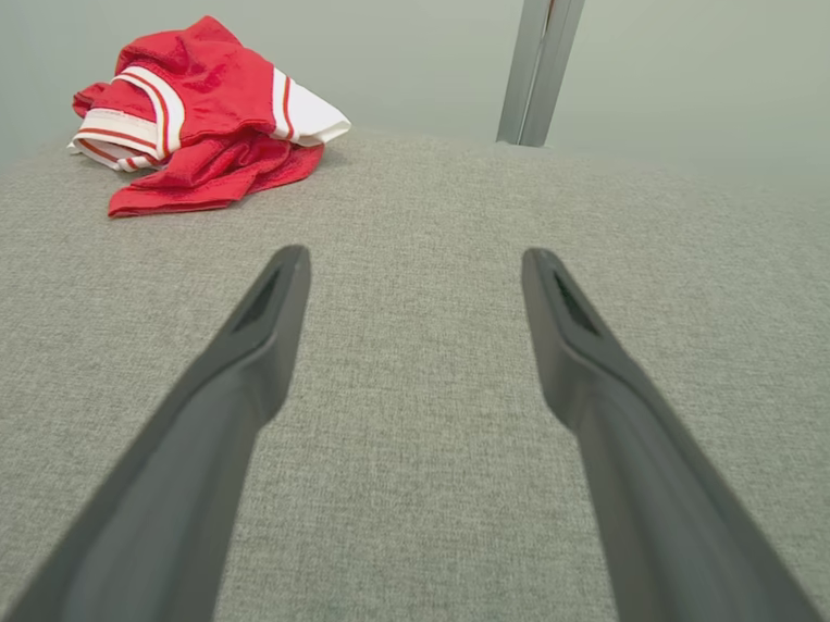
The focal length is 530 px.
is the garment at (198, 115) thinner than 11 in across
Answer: Yes
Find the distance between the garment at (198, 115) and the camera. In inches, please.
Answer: 13.6 in
